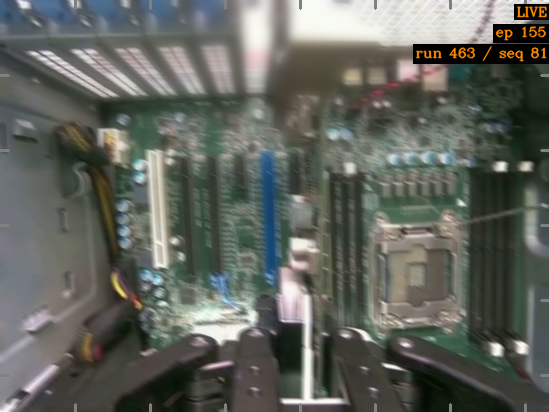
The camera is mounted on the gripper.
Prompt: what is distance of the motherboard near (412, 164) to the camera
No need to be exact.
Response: About 260 millimeters

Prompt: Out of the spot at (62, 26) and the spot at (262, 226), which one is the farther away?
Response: The spot at (262, 226)

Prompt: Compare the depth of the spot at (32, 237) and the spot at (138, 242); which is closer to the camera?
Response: The spot at (32, 237)

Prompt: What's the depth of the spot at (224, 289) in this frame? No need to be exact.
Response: About 245 millimeters

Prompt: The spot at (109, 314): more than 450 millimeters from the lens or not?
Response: No

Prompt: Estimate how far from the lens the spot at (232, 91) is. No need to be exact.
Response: About 235 millimeters

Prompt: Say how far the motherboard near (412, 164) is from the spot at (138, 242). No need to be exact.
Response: About 217 millimeters

